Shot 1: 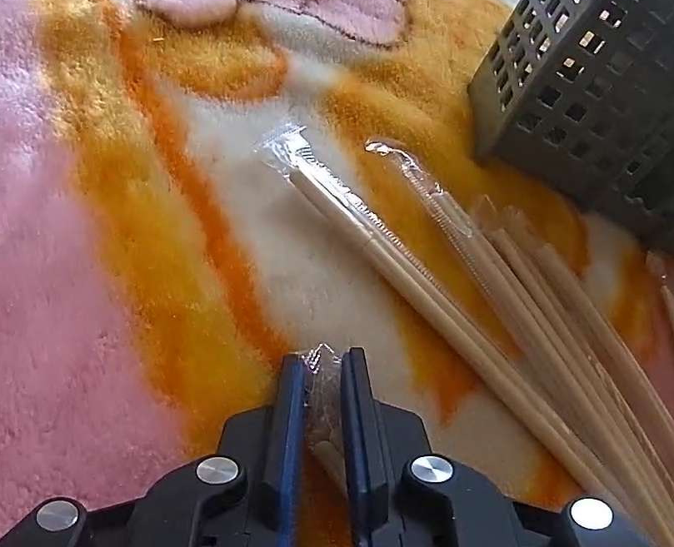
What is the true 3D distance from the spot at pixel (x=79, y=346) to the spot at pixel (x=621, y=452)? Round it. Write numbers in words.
Six inches
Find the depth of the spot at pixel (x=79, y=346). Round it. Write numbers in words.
Four inches
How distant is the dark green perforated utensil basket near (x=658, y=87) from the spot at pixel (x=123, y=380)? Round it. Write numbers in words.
Eight inches
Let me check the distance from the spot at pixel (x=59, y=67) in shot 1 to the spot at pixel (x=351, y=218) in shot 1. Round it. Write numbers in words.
Four inches
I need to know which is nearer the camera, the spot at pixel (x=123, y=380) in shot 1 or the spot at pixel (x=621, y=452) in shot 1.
The spot at pixel (x=123, y=380) in shot 1
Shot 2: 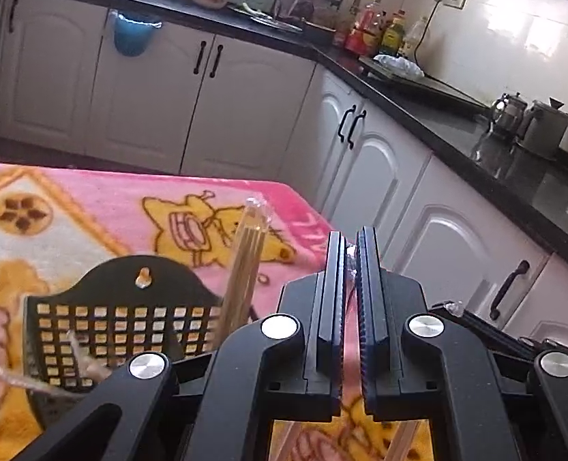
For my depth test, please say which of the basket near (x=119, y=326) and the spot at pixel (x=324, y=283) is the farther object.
The basket near (x=119, y=326)
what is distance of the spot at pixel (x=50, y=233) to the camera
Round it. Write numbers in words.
Nineteen inches
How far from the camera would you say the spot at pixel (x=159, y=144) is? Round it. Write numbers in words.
Sixty-two inches
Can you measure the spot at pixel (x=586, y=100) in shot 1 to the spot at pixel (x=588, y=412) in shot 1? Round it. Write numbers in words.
Five inches
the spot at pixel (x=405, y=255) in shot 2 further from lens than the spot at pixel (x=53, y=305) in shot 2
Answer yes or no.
Yes
